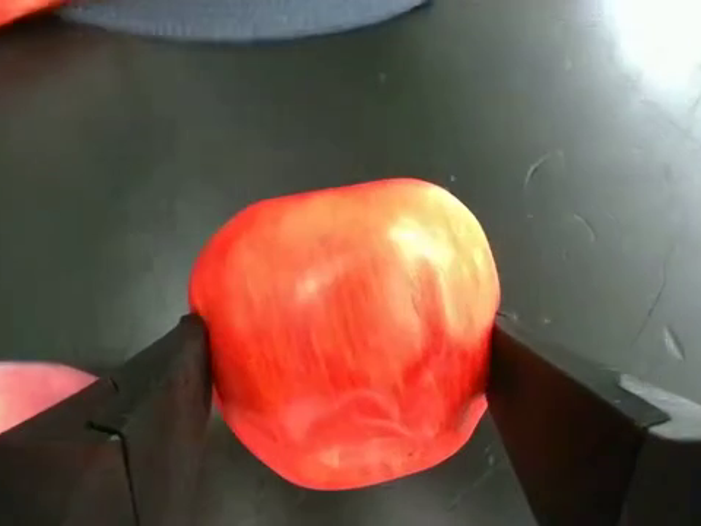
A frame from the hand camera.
The red apple located at x=346, y=329 appears at a camera distance of 8.8 centimetres.
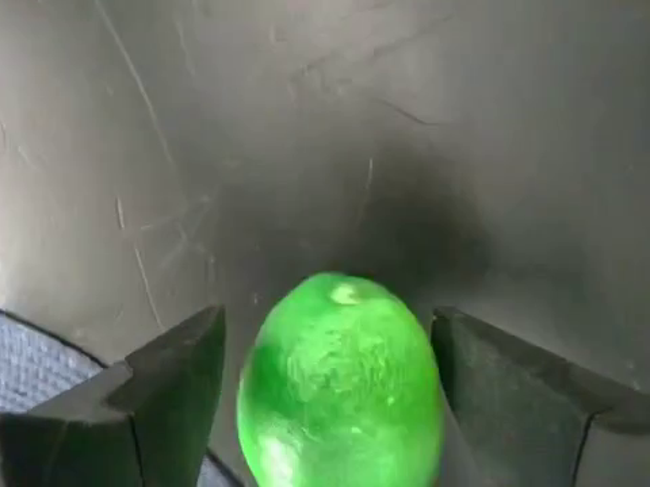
Point x=451, y=34 appears at a camera distance of 11.9 centimetres.
